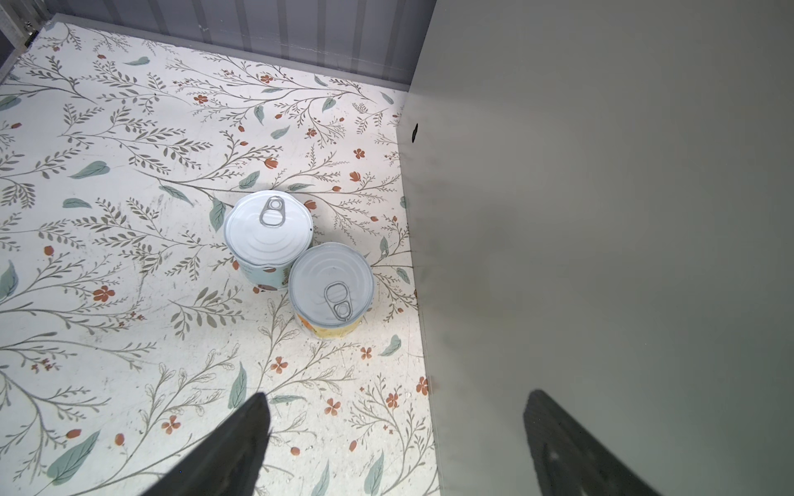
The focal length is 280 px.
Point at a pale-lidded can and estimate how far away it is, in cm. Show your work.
Location: (269, 228)
Endpoints: (229, 214), (299, 255)
Size in the image = √((299 − 229)² + (255 − 214)²) = 81 px
Actual size ≈ 7.1 cm
Distance from the camera = focal length × actual size / size in the image = 280 × 7.1 / 81 = 24.5 cm
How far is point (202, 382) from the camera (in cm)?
24.3
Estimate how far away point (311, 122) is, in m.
0.40
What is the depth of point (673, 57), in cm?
9.4
